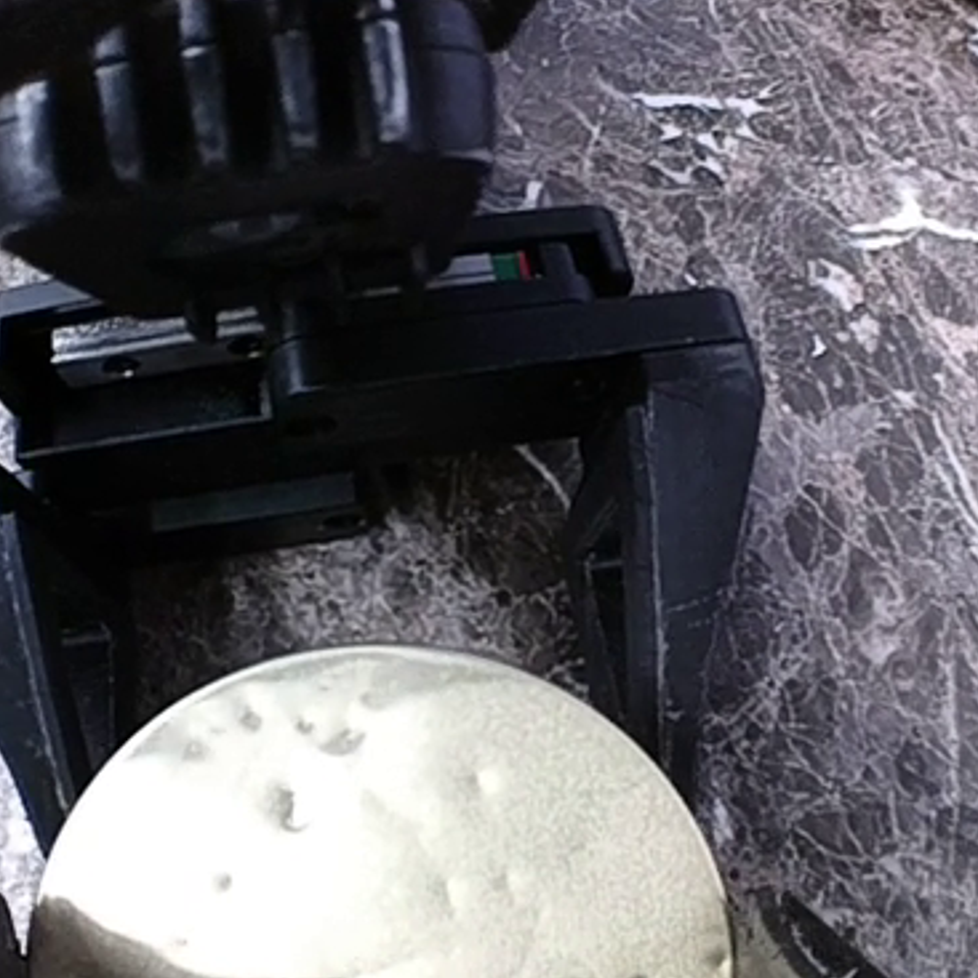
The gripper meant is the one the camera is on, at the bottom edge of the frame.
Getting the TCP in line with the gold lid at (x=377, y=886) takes 0 mm to the right and 9 mm up.
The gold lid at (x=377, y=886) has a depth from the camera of 92 mm.
